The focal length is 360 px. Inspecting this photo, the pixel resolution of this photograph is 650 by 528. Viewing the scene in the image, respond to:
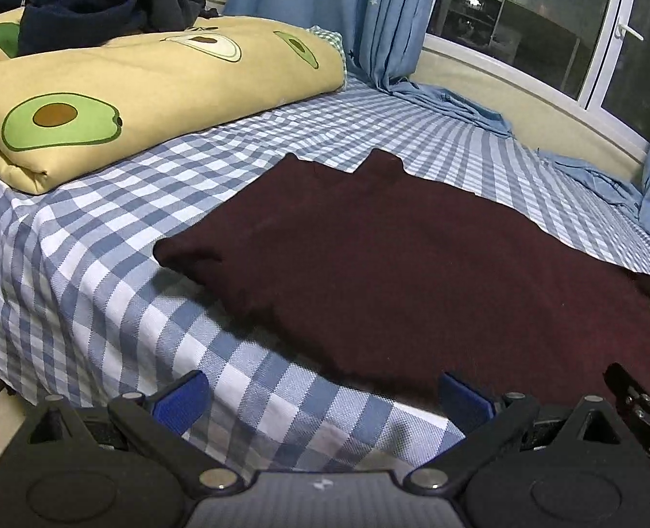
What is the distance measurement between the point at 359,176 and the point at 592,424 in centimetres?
34.7

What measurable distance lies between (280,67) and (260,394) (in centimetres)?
62.9

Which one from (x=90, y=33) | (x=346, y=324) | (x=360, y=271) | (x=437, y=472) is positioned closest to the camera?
(x=437, y=472)

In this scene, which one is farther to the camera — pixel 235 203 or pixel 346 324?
pixel 235 203

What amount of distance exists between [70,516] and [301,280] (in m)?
0.194

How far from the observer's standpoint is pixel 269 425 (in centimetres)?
18.3

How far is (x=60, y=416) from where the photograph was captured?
7.0 centimetres

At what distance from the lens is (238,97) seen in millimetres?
507

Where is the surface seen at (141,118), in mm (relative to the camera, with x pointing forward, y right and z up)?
(346, -206, 168)

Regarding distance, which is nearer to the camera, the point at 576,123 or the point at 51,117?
the point at 51,117

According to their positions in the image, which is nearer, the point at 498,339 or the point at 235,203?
the point at 498,339

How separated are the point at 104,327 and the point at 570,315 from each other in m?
0.378

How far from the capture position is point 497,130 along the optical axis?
125.0cm

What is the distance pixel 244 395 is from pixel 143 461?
0.132m

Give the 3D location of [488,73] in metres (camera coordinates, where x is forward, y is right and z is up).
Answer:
(1.263, 0.692, 0.822)

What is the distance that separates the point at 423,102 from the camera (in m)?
1.241

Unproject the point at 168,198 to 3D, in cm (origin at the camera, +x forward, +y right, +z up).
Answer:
(29.8, -14.0, 6.0)

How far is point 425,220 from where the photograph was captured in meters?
0.336

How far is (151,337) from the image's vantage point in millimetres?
192

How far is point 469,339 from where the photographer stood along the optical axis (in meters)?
0.215

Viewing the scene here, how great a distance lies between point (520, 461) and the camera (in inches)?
2.23

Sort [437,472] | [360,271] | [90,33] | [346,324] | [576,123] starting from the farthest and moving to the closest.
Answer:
1. [576,123]
2. [90,33]
3. [360,271]
4. [346,324]
5. [437,472]

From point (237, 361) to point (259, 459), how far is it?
0.064 m
